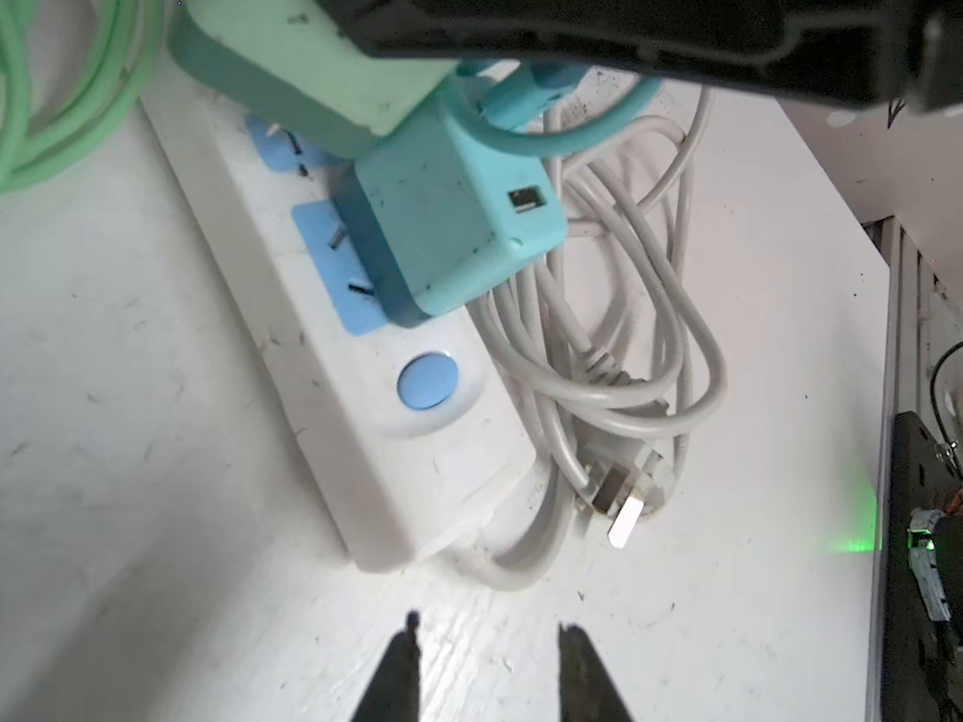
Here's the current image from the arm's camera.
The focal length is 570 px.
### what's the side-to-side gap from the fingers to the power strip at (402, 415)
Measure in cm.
Left 2.0 cm.

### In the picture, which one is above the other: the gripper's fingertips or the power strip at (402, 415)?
The power strip at (402, 415).

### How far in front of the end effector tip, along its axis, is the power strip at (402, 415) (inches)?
2.0 in.

